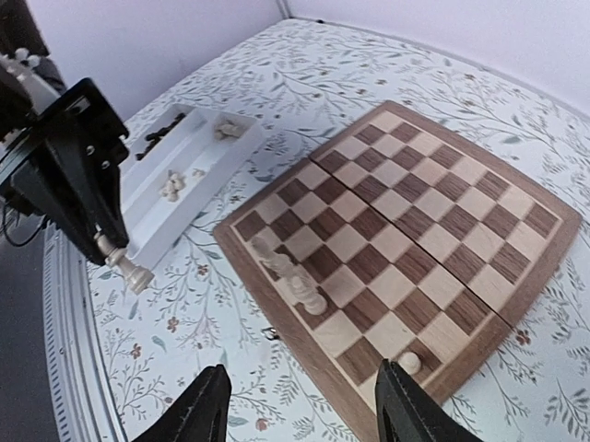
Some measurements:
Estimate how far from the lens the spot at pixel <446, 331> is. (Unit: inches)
about 8.4 in
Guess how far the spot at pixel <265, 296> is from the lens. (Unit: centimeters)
about 28.4 cm
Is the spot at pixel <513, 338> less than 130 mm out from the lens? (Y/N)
N
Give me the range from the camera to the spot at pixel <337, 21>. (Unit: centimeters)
about 69.0 cm
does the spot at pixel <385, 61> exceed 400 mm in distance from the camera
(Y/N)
Y
